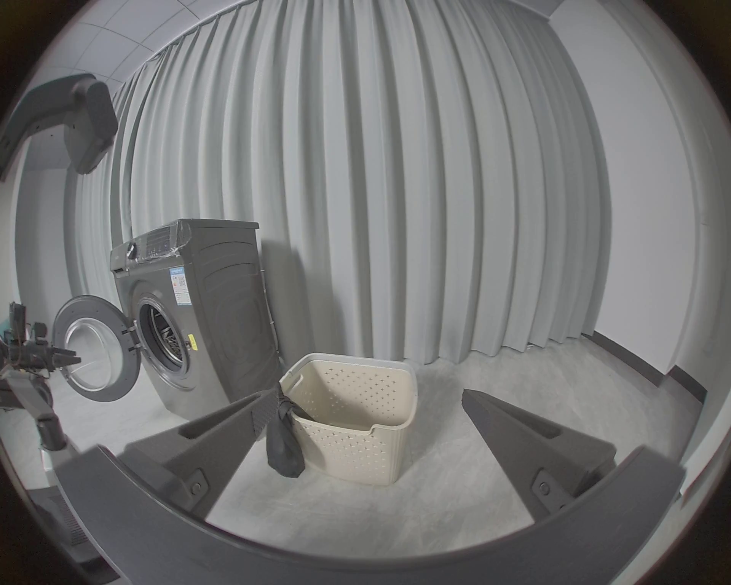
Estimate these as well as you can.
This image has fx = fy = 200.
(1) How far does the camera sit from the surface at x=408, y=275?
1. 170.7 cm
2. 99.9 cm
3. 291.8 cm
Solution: 2
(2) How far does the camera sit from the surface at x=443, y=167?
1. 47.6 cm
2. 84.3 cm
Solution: 2
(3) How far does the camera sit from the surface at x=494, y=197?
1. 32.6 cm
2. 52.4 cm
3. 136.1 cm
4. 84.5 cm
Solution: 4
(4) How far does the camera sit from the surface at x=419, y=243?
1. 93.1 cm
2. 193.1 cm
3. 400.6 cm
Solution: 1
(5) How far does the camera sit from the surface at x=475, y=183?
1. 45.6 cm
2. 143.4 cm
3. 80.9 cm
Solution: 3
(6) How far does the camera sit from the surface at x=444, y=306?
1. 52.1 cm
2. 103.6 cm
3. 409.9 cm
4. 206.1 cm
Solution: 2
